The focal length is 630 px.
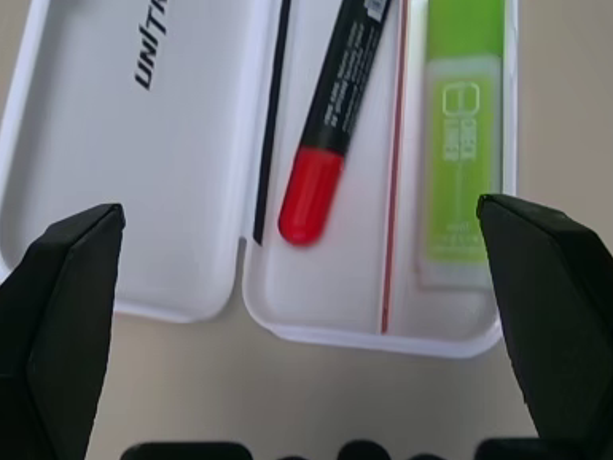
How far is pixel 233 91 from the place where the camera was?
9.12 inches

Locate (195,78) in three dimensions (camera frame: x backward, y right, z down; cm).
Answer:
(-21.9, -4.0, -5.4)

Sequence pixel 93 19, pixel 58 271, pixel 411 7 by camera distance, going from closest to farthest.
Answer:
pixel 58 271
pixel 93 19
pixel 411 7

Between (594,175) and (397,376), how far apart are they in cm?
9.1

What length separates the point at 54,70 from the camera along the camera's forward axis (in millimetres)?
179

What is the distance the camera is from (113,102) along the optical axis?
19.3 centimetres

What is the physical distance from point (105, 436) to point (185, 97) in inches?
4.97

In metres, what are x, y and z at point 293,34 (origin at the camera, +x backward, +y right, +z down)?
(-0.249, -0.005, -0.079)

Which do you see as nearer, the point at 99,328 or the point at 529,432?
the point at 99,328

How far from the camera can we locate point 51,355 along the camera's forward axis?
0.085 metres

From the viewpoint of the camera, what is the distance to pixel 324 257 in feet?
0.727

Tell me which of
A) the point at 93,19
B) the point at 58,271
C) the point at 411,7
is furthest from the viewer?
the point at 411,7

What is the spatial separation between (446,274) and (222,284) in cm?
7.4

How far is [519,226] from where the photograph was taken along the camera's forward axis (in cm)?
10.8

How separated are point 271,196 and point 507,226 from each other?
128 millimetres

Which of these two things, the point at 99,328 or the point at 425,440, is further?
the point at 425,440

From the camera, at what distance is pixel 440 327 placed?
0.206 meters

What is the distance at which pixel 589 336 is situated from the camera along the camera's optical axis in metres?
0.087

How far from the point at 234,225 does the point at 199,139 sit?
33 millimetres

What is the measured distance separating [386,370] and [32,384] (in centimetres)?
14.5

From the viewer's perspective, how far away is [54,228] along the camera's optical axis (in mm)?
105

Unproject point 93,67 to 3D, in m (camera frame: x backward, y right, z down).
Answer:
(-0.188, -0.066, -0.050)

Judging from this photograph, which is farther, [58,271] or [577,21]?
[577,21]
